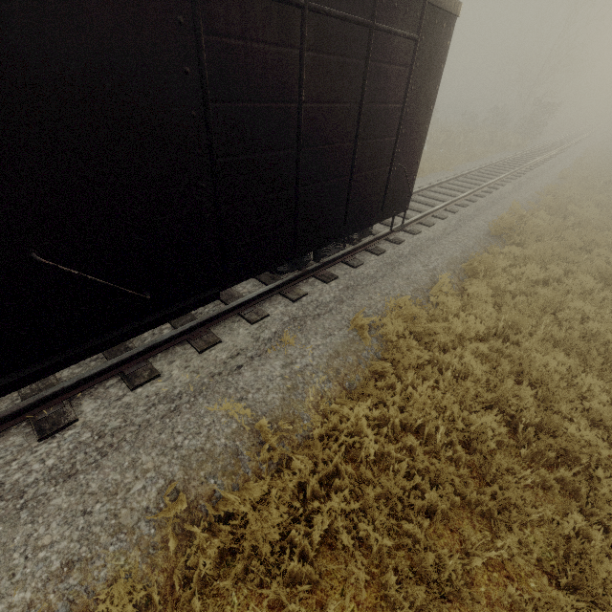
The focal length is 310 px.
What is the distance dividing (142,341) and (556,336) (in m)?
7.84

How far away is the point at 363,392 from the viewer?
4.73 metres

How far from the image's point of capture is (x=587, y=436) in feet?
13.5

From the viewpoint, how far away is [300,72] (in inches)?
142

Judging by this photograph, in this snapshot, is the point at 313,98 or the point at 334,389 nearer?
the point at 313,98

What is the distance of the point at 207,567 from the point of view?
2998mm

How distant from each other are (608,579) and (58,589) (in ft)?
16.7

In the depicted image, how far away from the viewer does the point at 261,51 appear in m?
3.18

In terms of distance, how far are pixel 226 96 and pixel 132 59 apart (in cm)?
91

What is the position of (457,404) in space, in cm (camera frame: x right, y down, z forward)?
(217, 142, 439)

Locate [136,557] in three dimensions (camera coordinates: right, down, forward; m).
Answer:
(-1.67, 2.48, 3.01)

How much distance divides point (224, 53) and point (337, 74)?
1.76 metres

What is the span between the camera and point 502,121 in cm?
3338

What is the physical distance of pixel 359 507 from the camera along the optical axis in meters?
3.80

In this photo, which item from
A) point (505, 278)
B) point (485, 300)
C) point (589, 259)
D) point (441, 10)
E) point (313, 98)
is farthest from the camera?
point (589, 259)

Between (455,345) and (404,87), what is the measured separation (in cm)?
475

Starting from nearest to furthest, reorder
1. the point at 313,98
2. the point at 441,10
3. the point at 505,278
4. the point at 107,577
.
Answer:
1. the point at 107,577
2. the point at 313,98
3. the point at 441,10
4. the point at 505,278

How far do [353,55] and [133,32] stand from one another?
2919 millimetres

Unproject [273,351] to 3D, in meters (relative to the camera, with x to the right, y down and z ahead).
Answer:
(-0.54, 0.77, 5.17)

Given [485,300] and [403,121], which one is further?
[485,300]

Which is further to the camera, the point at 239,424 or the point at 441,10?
the point at 441,10

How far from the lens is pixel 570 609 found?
3131mm

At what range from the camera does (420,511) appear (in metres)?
3.77
